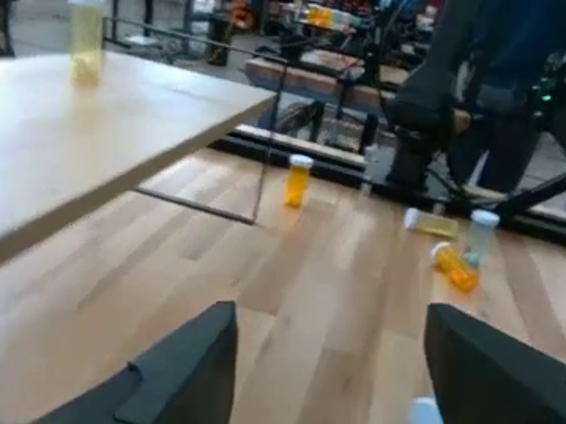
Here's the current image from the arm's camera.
farther of point x=295, y=243 and point x=246, y=334 ... Point x=295, y=243.
farther of point x=335, y=304 and point x=350, y=96 ... Point x=350, y=96.
farther of point x=2, y=262 and point x=372, y=407 ... Point x=372, y=407.
depth at point x=73, y=0 ... 0.386 metres.
point-to-point distance point x=350, y=96–point x=73, y=0 ... 1.383 metres.
point x=2, y=262 / point x=372, y=407 distance ... 0.253 metres.
point x=246, y=334 → point x=295, y=243 length ... 0.175 metres.
